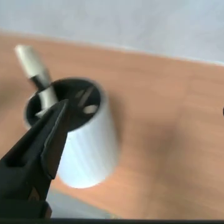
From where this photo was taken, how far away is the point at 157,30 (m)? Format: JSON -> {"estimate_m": 0.711}
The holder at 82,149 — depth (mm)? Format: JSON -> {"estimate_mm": 384}
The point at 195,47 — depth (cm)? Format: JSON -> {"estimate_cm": 69.4}
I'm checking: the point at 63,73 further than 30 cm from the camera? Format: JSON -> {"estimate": true}
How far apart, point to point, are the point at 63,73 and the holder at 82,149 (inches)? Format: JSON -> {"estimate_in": 19.6}
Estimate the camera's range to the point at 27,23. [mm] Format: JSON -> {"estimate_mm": 960}
